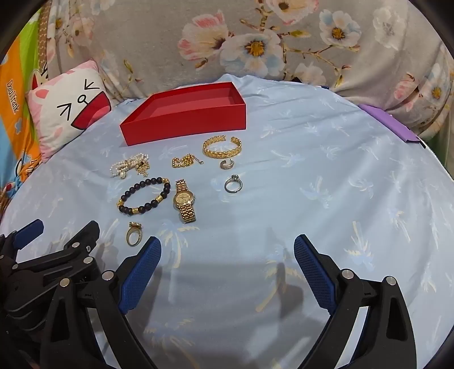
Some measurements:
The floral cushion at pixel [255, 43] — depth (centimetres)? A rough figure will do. Close to 42 cm.
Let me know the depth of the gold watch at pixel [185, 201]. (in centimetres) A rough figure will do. Its depth is about 18 cm.
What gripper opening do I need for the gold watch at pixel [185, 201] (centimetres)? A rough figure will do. It measures about 2 cm.
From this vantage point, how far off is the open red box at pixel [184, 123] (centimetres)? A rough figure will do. Somewhere near 29 cm.
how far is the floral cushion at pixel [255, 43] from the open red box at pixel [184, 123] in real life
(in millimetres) Looks like 427 mm.
